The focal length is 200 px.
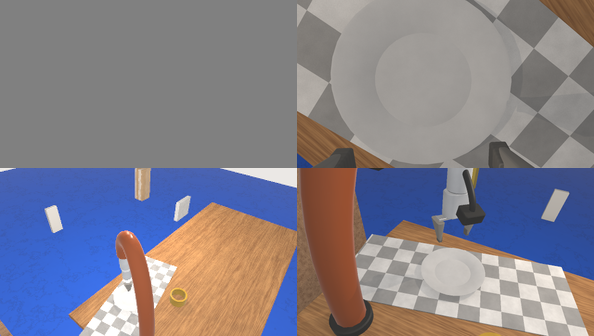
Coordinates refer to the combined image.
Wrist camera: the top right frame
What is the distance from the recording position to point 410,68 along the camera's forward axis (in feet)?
0.71

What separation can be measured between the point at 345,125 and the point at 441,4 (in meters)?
0.17

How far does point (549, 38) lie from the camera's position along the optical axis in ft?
0.72

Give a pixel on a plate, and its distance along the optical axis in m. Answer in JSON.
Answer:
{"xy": [420, 78], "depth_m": 0.219}

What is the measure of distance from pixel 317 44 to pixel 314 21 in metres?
0.02

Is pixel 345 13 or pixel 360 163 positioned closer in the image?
pixel 345 13

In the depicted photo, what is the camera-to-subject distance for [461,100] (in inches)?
8.91

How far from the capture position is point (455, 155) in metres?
0.23

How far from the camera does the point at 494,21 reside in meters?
0.21

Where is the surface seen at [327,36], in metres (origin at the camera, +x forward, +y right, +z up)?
(0.209, -0.126, 0.050)

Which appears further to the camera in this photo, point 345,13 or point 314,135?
point 314,135

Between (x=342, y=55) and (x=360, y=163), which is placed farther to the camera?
(x=360, y=163)

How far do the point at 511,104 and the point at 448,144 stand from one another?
89mm

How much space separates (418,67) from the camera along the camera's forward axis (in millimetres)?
216

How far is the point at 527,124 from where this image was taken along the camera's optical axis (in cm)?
24.1

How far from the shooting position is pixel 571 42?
8.71 inches

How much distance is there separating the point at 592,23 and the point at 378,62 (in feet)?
0.80

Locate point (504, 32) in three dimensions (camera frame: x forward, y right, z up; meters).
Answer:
(0.215, 0.065, 0.057)
